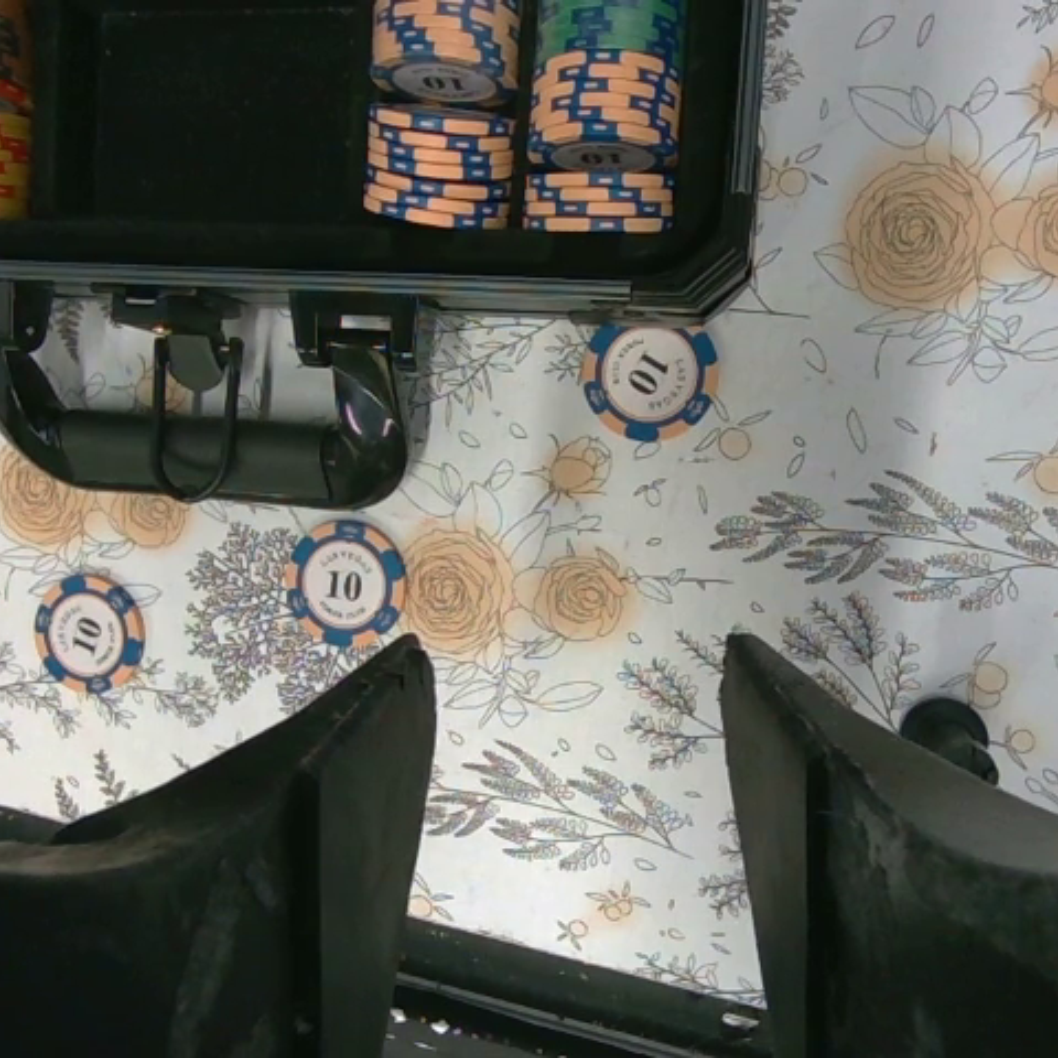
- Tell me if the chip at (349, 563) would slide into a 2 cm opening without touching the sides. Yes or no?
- no
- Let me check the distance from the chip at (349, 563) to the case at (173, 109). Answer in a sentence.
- That's roughly 15 cm.
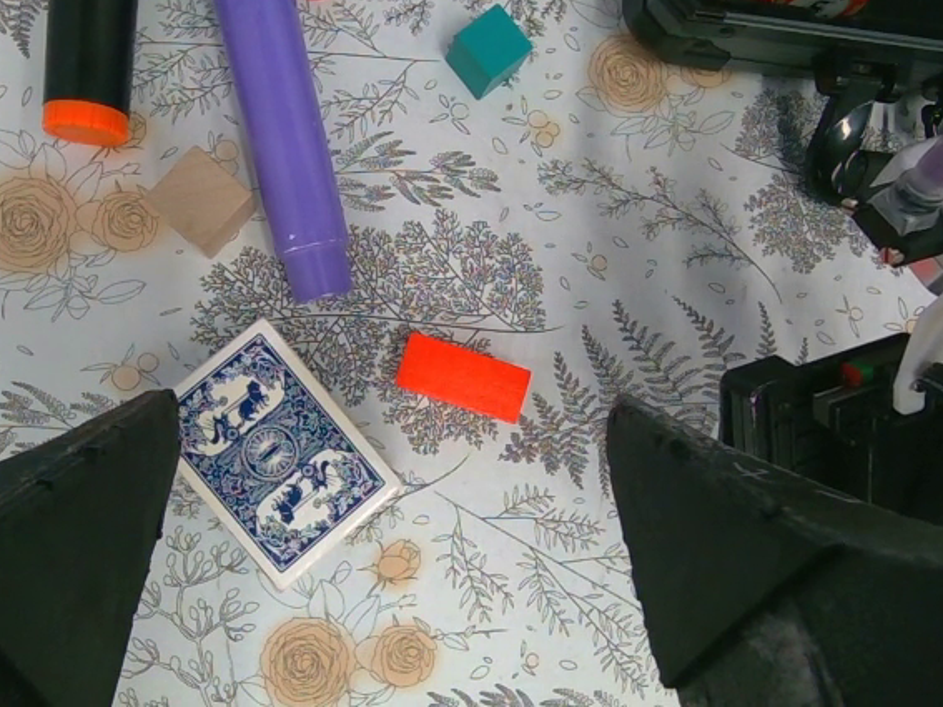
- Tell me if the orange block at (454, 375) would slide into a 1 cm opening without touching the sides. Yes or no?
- no
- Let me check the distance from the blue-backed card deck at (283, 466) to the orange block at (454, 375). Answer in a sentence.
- That's roughly 8 cm.
